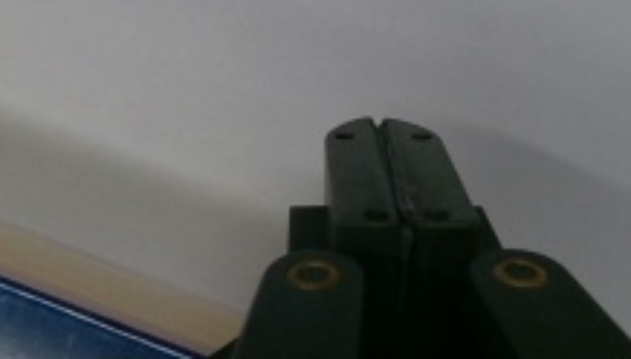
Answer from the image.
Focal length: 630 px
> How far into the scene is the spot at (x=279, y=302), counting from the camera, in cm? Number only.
6.8
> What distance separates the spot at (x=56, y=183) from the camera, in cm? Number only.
13.9
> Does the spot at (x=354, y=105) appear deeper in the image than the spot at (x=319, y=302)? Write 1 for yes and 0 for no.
1
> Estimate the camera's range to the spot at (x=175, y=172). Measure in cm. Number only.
13.7
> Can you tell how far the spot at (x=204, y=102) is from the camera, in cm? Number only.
13.8
